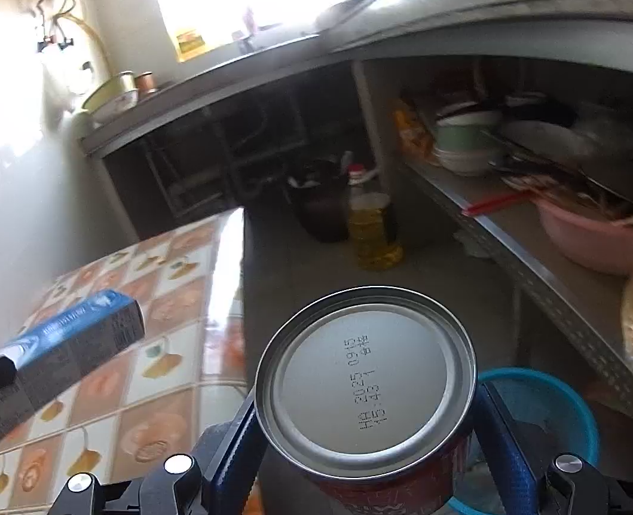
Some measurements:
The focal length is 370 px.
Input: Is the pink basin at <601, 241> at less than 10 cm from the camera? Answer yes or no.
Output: No.
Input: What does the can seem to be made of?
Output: Silvery metal
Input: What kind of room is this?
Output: It looks like a cluttered kitchen with open storage under the counter.
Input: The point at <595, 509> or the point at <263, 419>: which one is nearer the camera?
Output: The point at <595, 509>.
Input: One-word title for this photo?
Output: Gripping
